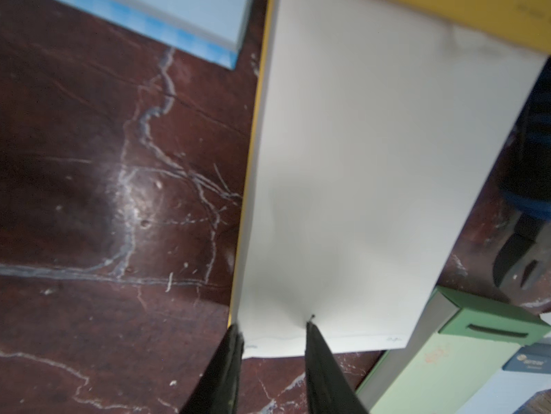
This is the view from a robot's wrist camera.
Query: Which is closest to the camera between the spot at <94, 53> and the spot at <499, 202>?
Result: the spot at <94, 53>
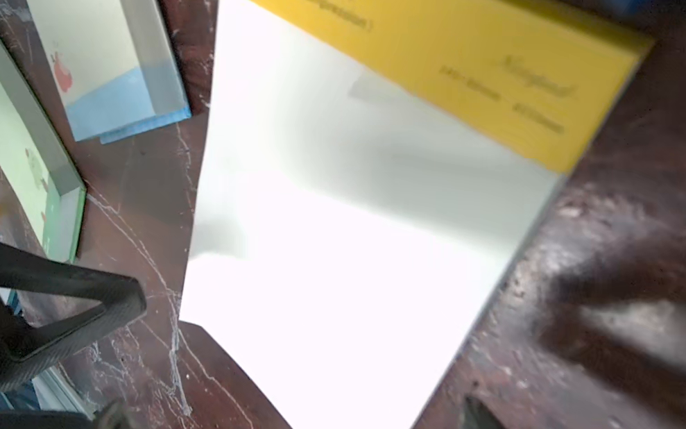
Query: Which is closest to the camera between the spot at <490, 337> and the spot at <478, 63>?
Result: the spot at <478, 63>
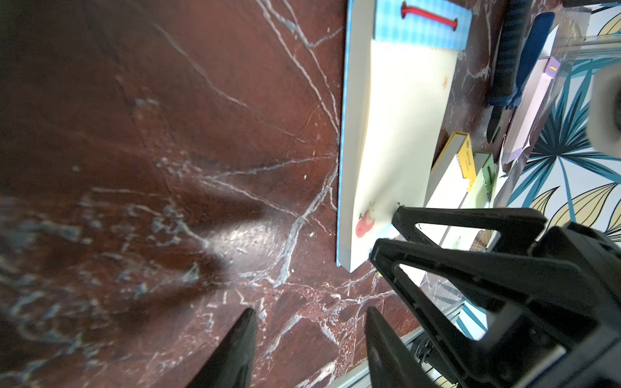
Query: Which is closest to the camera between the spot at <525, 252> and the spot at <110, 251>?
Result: the spot at <110, 251>
